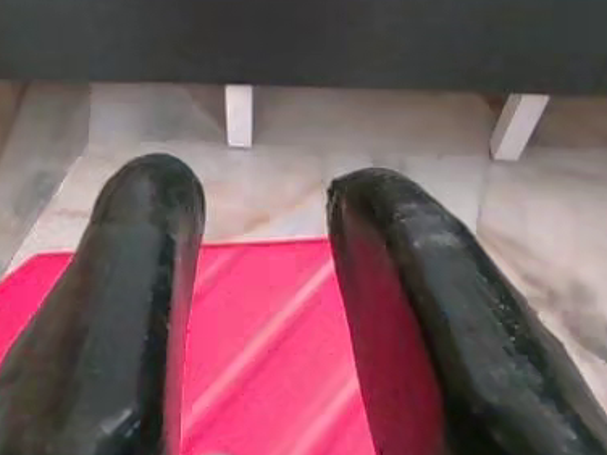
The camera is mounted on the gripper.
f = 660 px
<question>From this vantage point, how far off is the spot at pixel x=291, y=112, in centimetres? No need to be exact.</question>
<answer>106 cm</answer>
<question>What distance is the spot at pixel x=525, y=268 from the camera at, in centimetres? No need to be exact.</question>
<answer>93 cm</answer>
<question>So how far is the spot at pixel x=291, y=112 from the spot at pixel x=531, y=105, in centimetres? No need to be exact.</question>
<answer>36 cm</answer>
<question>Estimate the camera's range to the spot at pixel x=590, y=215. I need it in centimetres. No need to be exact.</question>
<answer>98 cm</answer>
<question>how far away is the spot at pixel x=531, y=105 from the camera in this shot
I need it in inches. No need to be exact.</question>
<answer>36 in</answer>
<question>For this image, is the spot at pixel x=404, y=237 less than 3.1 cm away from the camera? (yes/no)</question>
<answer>no</answer>
